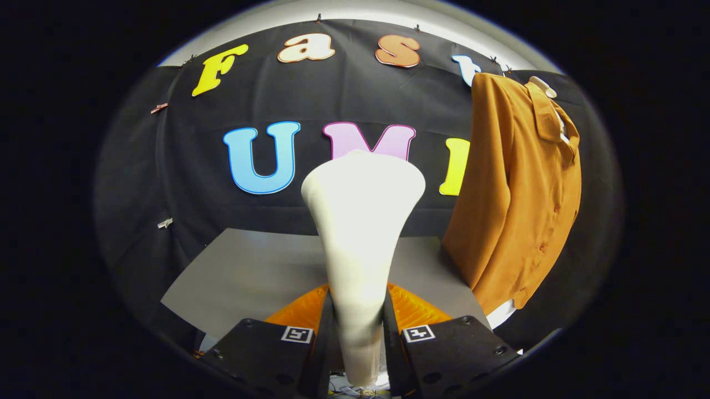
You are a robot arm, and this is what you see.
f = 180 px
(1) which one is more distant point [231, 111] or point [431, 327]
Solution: My answer is point [231, 111].
